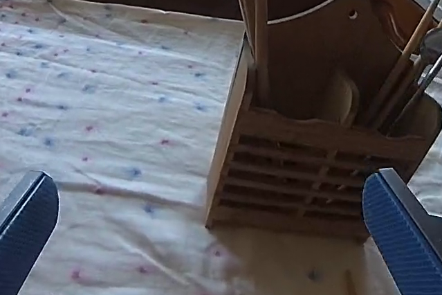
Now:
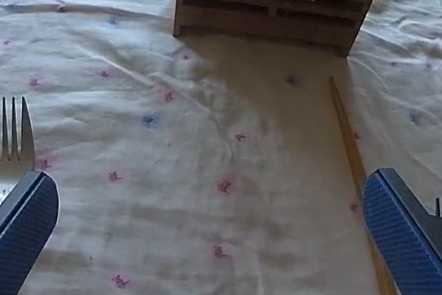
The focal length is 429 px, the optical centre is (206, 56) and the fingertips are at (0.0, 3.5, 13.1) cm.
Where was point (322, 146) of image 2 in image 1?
out of view
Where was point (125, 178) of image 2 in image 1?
out of view
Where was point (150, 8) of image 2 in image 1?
[184, 194]
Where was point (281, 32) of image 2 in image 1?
[306, 228]
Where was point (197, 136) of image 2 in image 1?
out of view
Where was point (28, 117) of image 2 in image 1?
out of view
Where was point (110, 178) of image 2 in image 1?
out of view
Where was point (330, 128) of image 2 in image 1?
out of view
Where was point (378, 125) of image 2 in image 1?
out of view
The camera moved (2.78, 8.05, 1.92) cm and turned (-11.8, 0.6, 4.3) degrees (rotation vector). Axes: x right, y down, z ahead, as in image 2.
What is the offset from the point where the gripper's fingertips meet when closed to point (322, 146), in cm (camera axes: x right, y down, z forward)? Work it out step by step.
Match in image 1: out of view, so can't triangulate
Estimated depth ~ 25.2 cm
Right of the camera ~ 7.2 cm
Down from the camera ~ 5.5 cm
From the fingertips = (right, down, depth) - fingertips = (7.2, 5.5, 25.2) - (0.0, 3.5, 13.1) = (7.2, 2.0, 12.1) cm
Between the fingers? no
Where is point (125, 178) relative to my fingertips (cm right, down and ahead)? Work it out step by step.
Match in image 1: out of view, so can't triangulate
Estimated depth ~ 21.3 cm
Right of the camera ~ -4.2 cm
Down from the camera ~ 6.3 cm
From the fingertips = (right, down, depth) - fingertips = (-4.2, 6.3, 21.3) - (0.0, 3.5, 13.1) = (-4.2, 2.8, 8.2) cm
Between the fingers? no
